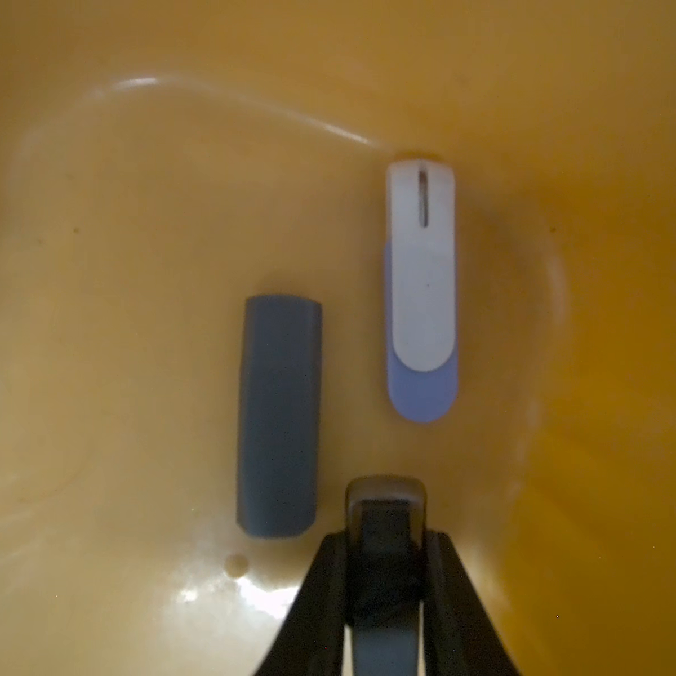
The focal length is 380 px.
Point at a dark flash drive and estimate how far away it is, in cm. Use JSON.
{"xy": [283, 320], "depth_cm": 9.1}
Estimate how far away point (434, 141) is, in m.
0.091
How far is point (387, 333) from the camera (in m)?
0.093
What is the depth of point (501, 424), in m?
0.106
